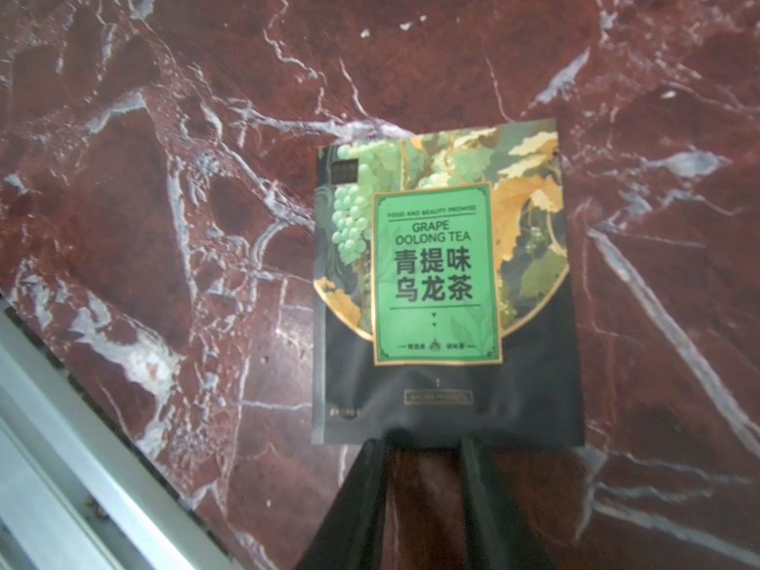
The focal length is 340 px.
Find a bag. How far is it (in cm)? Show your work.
Location: (447, 341)
Edges: (313, 284), (569, 283)
Size in pixels = √((569 - 313)² + (284 - 283)²) = 256 px
Physical size ≈ 8.0 cm
Depth = focal length · physical size / size in pixels = 340 · 8.0 / 256 = 10.6 cm
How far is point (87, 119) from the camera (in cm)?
14.6
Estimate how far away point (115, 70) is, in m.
0.148
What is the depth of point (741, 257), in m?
0.093
